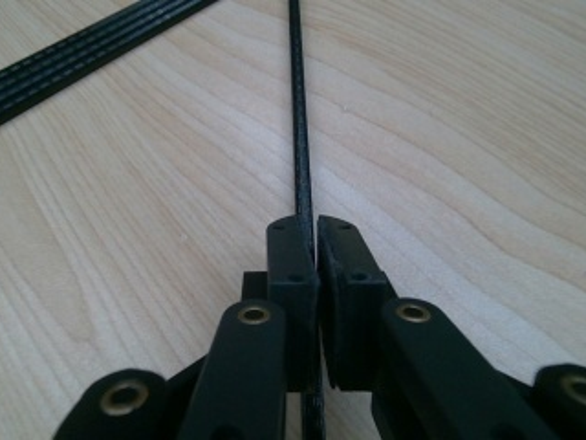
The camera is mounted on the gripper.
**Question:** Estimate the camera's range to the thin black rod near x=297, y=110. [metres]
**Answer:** Around 0.144 m.

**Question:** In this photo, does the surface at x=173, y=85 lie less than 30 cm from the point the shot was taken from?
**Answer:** yes

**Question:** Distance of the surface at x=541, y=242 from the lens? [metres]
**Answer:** The camera is 0.124 m from the surface at x=541, y=242.

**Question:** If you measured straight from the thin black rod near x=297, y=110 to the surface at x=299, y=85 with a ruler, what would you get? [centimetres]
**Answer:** About 1.3 cm.

